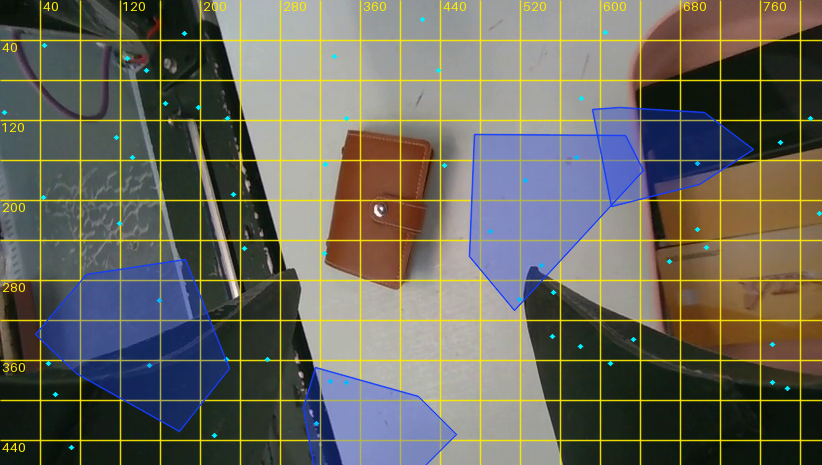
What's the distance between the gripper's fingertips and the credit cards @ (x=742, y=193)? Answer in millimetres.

I'd put it at 184 millimetres.

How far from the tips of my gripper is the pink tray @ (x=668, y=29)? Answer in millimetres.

Approximately 181 millimetres.

